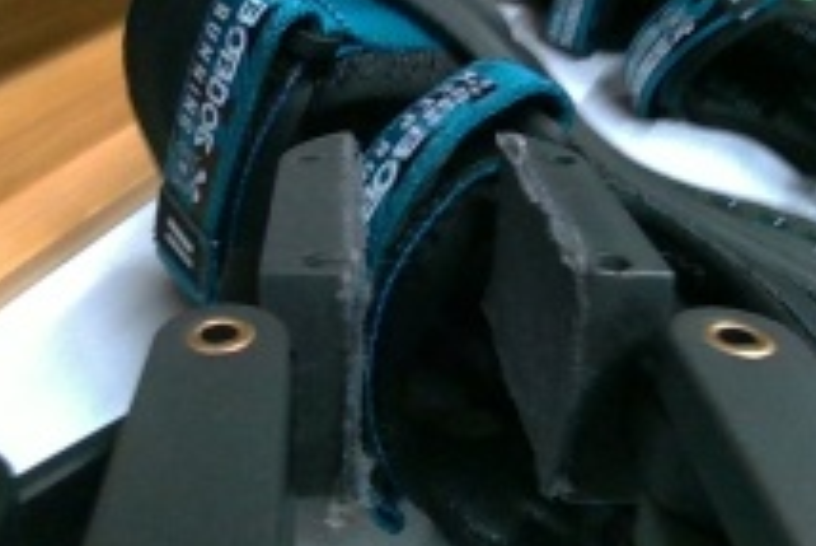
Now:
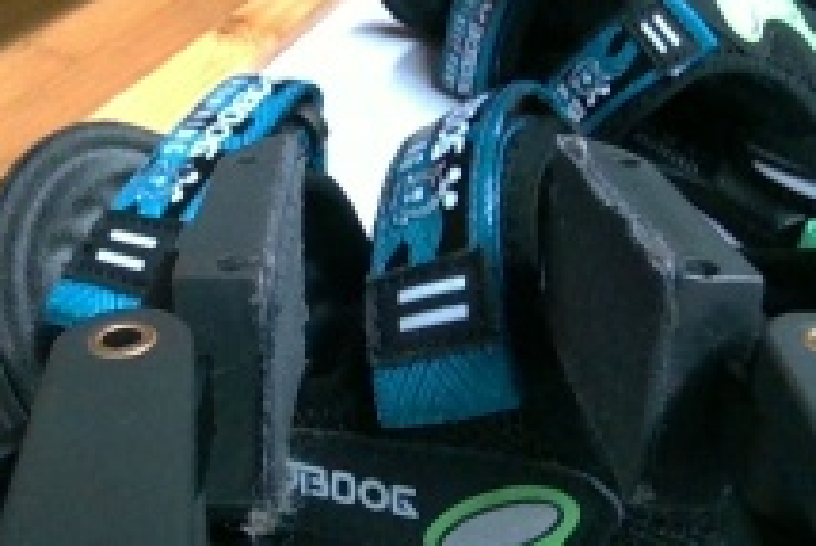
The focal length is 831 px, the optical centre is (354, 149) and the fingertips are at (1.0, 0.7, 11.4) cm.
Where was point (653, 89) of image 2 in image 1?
[726, 30]
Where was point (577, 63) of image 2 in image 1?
[666, 9]
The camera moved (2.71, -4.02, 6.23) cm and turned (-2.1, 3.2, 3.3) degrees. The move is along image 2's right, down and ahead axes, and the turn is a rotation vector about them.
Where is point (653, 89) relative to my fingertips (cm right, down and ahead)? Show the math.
Match in image 1: (726, 30)
Lens distortion: small
Without the rotation = (726, 30) rotated by (2.1, -3.2, -3.3) degrees = (666, -18)
Disparity in y = -18 - 89 = -107 px
Pixels from centre = -18 - 149 = -167 px
Depth = (focal length * move down - pixels from centre * move ahead) / disparity = (831 * (-4.02) - (-167) * 6.23) / (-107) = (-3340.62 - (-1040.41)) / (-107) = -2300.21 / (-107) = 21.5 cm
Right of the camera = (x - centre x) * depth / focal length = (653 - 354) * 21.5 / 831 = 7.7 cm
Down from the camera = (y - centre y) * depth / focal length = (89 - 149) * 21.5 / 831 = -1.6 cm
From the fingertips = (right, down, depth) - fingertips = (7.7, -1.6, 21.5) - (1.0, 0.7, 11.4) = (6.7, -2.3, 10.1) cm
Is that point where the fingertips would close? no
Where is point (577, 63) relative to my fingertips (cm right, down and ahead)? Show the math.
Match in image 1: (666, 9)
Lens distortion: small
Without the rotation = (666, 9) rotated by (2.1, -3.2, -3.3) degrees = (607, -36)
Disparity in y = -36 - 63 = -99 px
Pixels from centre = -36 - 149 = -185 px
Depth = (focal length * move down - pixels from centre * move ahead) / disparity = (831 * (-4.02) - (-185) * 6.23) / (-99) = (-3340.62 - (-1152.55)) / (-99) = -2188.07 / (-99) = 22.1 cm
Right of the camera = (x - centre x) * depth / focal length = (577 - 354) * 22.1 / 831 = 5.9 cm
Down from the camera = (y - centre y) * depth / focal length = (63 - 149) * 22.1 / 831 = -2.3 cm
From the fingertips = (right, down, depth) - fingertips = (5.9, -2.3, 22.1) - (1.0, 0.7, 11.4) = (4.9, -3.0, 10.7) cm
Is that point where the fingertips would close? no
